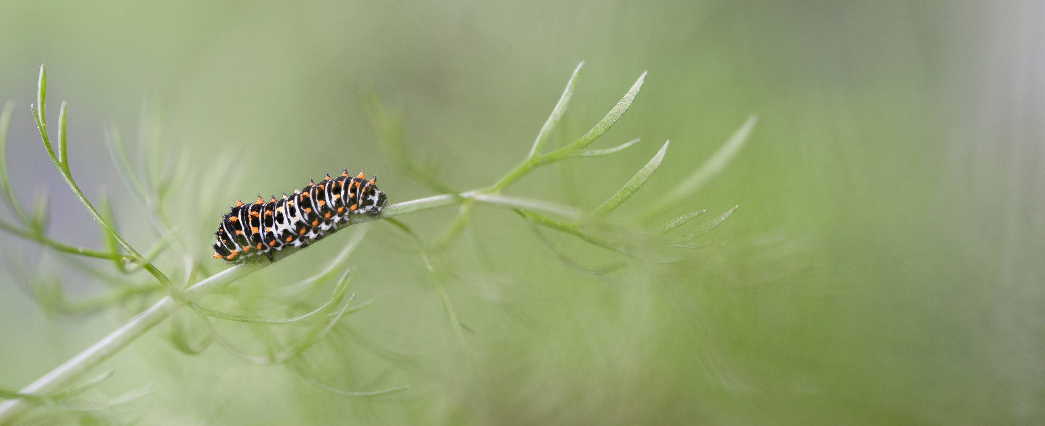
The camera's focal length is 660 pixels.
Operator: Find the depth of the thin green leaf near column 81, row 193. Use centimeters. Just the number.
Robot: 5.3
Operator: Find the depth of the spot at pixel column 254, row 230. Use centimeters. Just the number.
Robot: 7.1
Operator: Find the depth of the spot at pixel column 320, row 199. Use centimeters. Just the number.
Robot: 7.2
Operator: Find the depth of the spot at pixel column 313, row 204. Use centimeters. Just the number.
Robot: 7.2
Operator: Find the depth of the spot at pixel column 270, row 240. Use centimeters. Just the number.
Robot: 7.1
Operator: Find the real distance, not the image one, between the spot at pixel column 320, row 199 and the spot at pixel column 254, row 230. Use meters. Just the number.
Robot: 0.008
